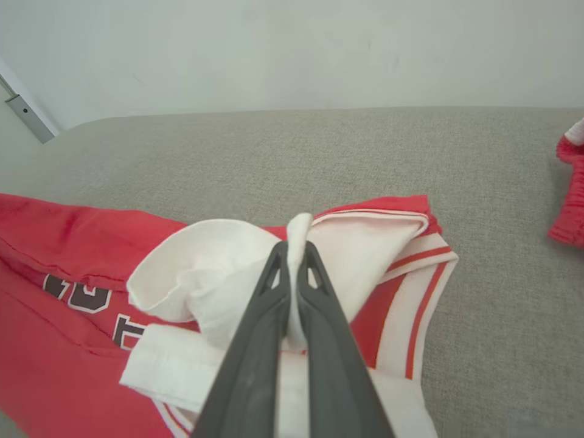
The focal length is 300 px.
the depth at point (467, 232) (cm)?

17.8 centimeters

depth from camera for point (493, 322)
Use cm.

14.2 centimeters

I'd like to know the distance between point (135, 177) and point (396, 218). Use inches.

11.3 inches

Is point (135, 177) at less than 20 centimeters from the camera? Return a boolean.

false

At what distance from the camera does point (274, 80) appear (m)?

0.528 meters

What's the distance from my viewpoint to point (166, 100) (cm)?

67.4 centimeters

